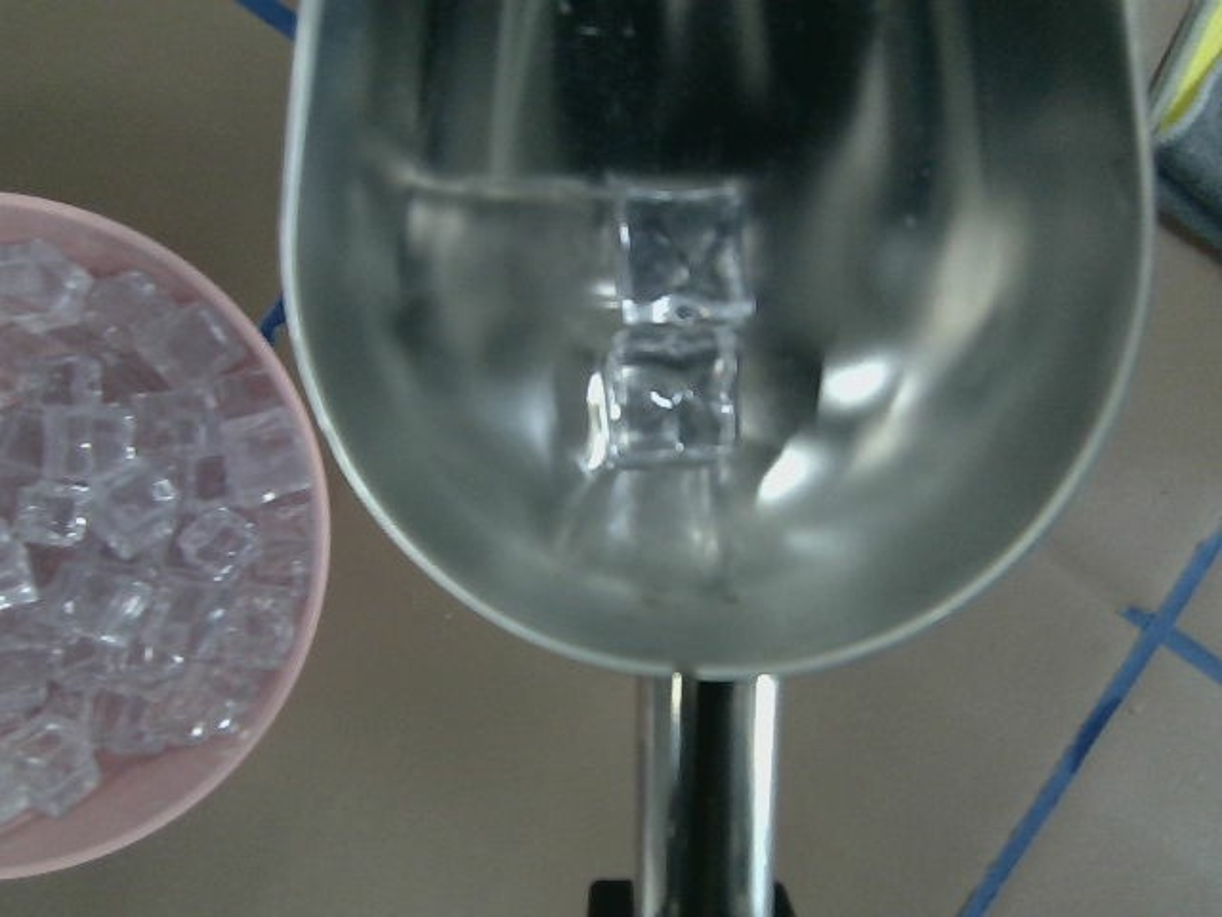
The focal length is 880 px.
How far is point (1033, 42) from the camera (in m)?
0.121
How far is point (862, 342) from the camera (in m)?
0.127
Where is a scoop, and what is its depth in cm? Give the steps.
Location: (715, 323)
Endpoints: (338, 458), (1089, 458)
Size in the image = 1089 - 338 = 751 px
Physical size ≈ 9.8 cm
Depth = focal length × physical size / size in the image = 880 × 9.8 / 751 = 11.5 cm
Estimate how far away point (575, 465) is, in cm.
12.2
